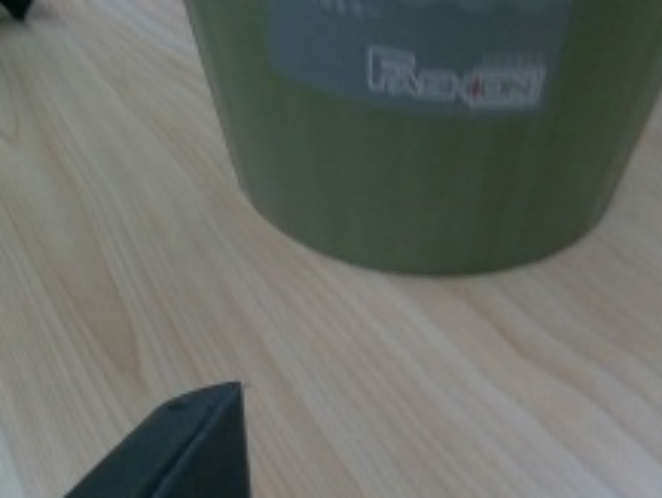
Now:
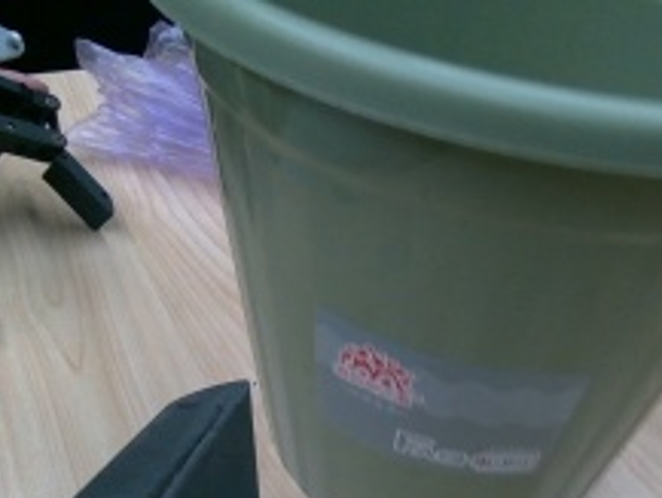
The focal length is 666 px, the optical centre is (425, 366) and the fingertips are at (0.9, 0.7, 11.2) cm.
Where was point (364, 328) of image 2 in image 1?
out of view
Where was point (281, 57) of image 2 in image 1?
out of view
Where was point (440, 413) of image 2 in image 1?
[417, 2]
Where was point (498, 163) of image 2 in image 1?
out of view
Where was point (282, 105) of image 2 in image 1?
out of view
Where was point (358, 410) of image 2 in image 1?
[319, 31]
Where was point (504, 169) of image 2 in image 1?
out of view
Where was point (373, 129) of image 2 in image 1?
out of view
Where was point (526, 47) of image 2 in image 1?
out of view
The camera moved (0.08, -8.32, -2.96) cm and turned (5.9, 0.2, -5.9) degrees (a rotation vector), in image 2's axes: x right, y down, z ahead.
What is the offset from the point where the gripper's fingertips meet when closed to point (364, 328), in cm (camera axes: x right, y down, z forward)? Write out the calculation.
In image 1: out of view, so can't triangulate
Depth by eye ≈ 17.6 cm
Right of the camera = (x − centre x) × depth ÷ focal length = (364 − 425) × 17.6 ÷ 666 = -1.6 cm
Down from the camera = (y − centre y) × depth ÷ focal length = (328 − 366) × 17.6 ÷ 666 = -1.0 cm
Offset = (right, down, depth) − fingertips = (-1.6, -1.0, 17.6) − (0.9, 0.7, 11.2) = (-2.5, -1.7, 6.4) cm
Would the fingertips close on that exact spot? no
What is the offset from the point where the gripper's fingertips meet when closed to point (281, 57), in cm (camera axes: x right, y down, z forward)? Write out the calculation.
In image 1: out of view, so can't triangulate
Depth by eye ≈ 11.8 cm
Right of the camera = (x − centre x) × depth ÷ focal length = (281 − 425) × 11.8 ÷ 666 = -2.6 cm
Down from the camera = (y − centre y) × depth ÷ focal length = (57 − 366) × 11.8 ÷ 666 = -5.5 cm
Offset = (right, down, depth) − fingertips = (-2.6, -5.5, 11.8) − (0.9, 0.7, 11.2) = (-3.5, -6.2, 0.6) cm
Would the fingertips close on that exact spot? no
